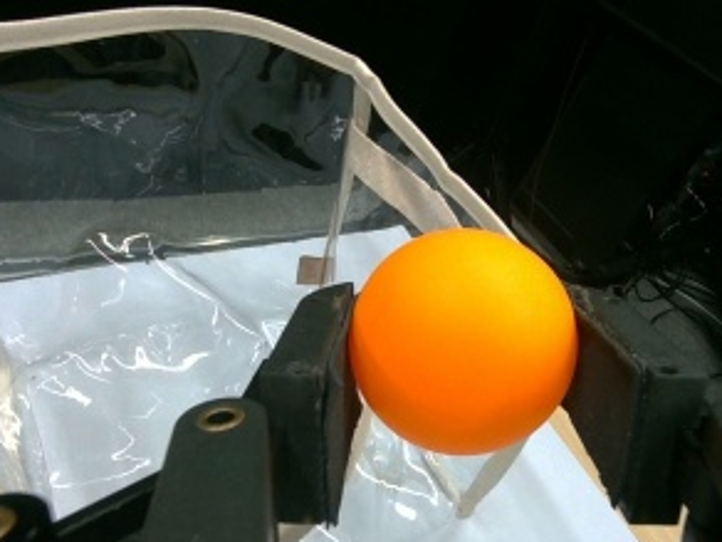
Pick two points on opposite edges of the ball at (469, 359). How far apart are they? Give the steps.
Actual size: about 3.8 cm
Edges: (371, 272), (543, 425)
Size in the image = sqrt((543 - 371)^2 + (425 - 272)^2) = 230 px
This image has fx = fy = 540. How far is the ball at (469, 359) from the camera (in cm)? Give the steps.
Depth = focal length * actual size / size in the image = 540 * 3.8 / 230 = 8.9 cm
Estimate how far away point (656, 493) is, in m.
0.074
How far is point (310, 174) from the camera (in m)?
0.382
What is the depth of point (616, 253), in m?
1.622
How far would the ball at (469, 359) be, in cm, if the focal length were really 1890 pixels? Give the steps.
Depth = focal length * actual size / size in the image = 1890 * 3.8 / 230 = 31.2 cm
